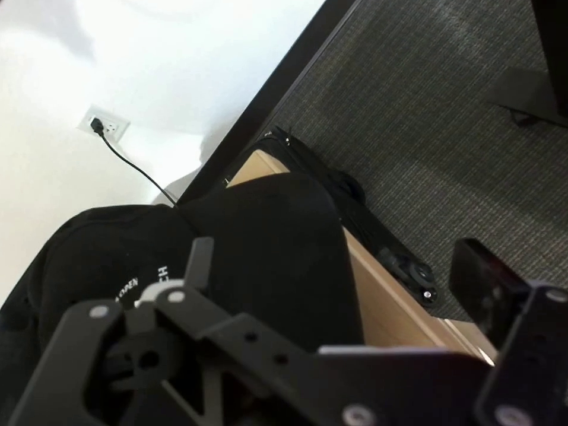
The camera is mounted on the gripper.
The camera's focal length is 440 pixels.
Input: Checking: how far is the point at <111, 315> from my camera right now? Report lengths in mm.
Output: I'd estimate 103mm.
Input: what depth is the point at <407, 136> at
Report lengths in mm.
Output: Somewhere near 1070mm.
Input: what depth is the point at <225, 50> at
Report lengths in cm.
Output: Approximately 110.8cm.
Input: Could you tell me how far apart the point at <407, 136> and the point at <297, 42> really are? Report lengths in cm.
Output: Roughly 41.6cm in a straight line.
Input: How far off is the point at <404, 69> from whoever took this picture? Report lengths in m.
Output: 1.111m from the camera.
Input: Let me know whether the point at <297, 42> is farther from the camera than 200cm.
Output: no
